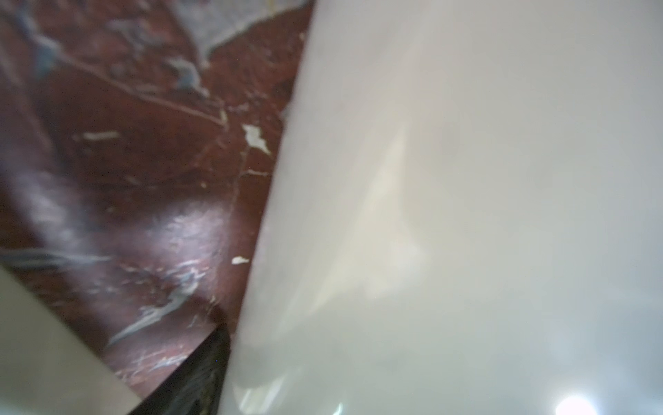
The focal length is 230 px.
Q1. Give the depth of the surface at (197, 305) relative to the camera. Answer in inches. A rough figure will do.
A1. 3 inches

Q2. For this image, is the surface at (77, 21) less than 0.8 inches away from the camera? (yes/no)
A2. No

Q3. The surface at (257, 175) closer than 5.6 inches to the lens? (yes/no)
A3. Yes

